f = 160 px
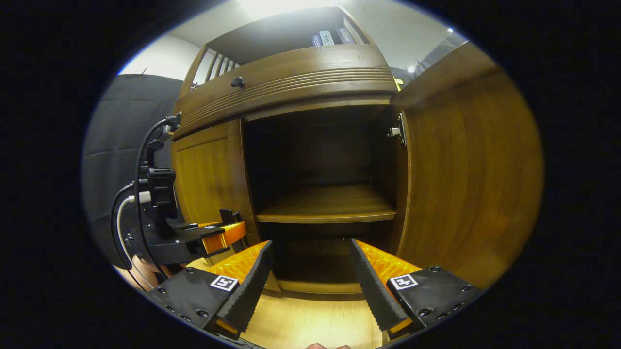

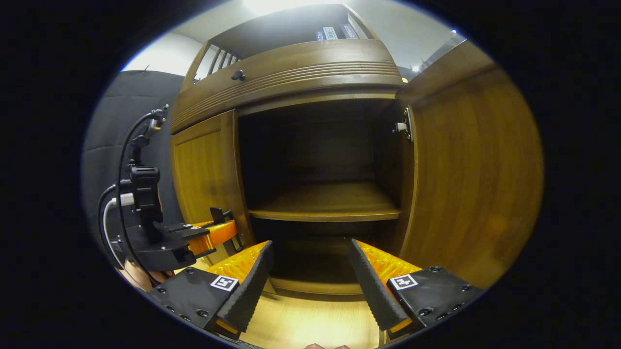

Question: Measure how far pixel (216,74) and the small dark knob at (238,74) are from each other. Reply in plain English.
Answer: 0.093m

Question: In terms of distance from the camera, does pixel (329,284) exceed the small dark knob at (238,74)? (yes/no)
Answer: Yes

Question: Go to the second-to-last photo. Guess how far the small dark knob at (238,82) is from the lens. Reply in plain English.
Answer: 0.208m.

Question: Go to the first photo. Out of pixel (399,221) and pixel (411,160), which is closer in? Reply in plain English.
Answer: Should be pixel (411,160).

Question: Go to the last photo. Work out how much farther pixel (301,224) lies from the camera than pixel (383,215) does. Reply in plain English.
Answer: It's 0.418m farther away.

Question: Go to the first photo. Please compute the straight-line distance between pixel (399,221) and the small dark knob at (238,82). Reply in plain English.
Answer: roughly 0.401m

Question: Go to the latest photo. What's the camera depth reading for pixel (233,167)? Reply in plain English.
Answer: Looks like 0.241m.

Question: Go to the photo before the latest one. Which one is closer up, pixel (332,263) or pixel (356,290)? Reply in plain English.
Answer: It looks like pixel (356,290) is nearer.

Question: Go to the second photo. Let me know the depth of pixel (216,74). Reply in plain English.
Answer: It's about 0.218m away.

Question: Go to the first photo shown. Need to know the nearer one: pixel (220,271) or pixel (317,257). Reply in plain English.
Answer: Pretty sure it's pixel (220,271).

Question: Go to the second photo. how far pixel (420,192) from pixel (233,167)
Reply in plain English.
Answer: About 0.290m apart.

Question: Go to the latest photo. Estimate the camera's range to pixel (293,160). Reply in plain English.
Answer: Depth: 0.586m.

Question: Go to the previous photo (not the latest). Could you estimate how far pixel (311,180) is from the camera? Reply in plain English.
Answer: Looks like 0.595m.

